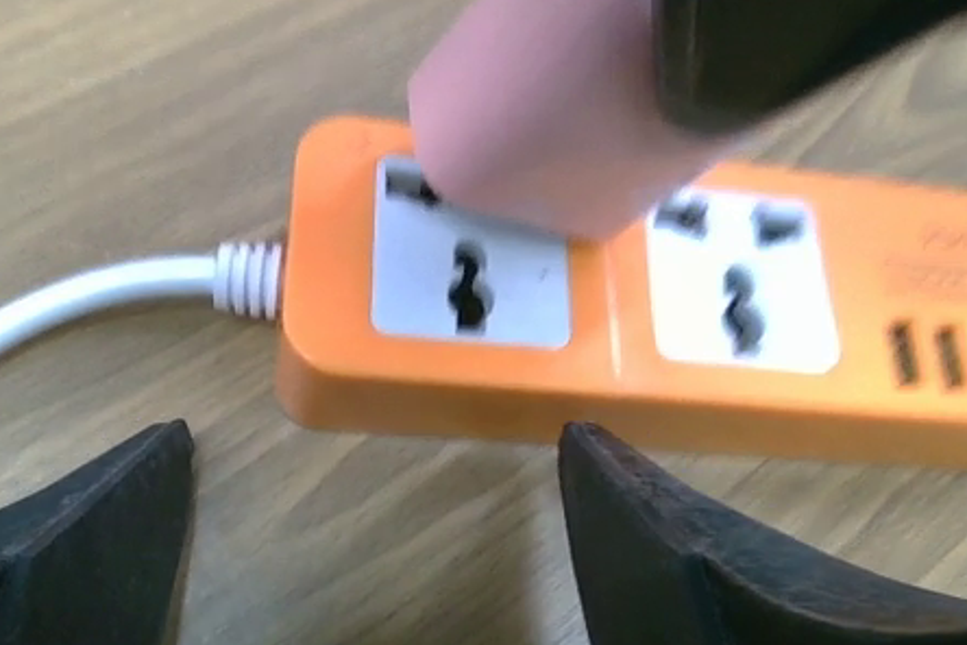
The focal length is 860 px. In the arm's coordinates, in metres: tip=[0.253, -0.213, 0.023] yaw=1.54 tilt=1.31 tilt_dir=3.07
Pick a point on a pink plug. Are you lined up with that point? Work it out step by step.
Pink plug: pixel (541, 131)
Where the gripper would land if it went straight down: (375, 438)
Gap right in the picture ≈ 0.017 m
Gap up in the picture ≈ 0.029 m
Picture right, in the arm's axes = (cos(yaw), sin(yaw)) = (cos(1.54), sin(1.54)) = (0.031, 1.000)
Picture up, in the arm's axes = (-sin(yaw), cos(yaw)) = (-1.000, 0.031)
Move = gap right × picture right + gap up × picture up = 0.017 × (0.031, 1.000) + 0.029 × (-1.000, 0.031) = (-0.028, 0.018) m
New position = tip + move = (0.253, -0.213) + (-0.028, 0.018) = (0.225, -0.195) m
Length of the move = √((-0.028)² + 0.018²) = 0.033 m
Lined up (within 0.02 m)? 0.033 ≥ 0.02, so no
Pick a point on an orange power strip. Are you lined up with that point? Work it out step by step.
Orange power strip: pixel (787, 312)
Where the gripper would land if it went straight down: (375, 438)
Gap right in the picture ≈ 0.072 m
Gap up in the picture ≈ 0.021 m
Picture right, in the arm's axes = (cos(yaw), sin(yaw)) = (cos(1.54), sin(1.54)) = (0.031, 1.000)
Picture up, in the arm's axes = (-sin(yaw), cos(yaw)) = (-1.000, 0.031)
Move = gap right × picture right + gap up × picture up = 0.072 × (0.031, 1.000) + 0.021 × (-1.000, 0.031) = (-0.019, 0.073) m
New position = tip + move = (0.253, -0.213) + (-0.019, 0.073) = (0.234, -0.140) m
Length of the move = √((-0.019)² + 0.073²) = 0.075 m
Lined up (within 0.02 m)? 0.075 ≥ 0.02, so no
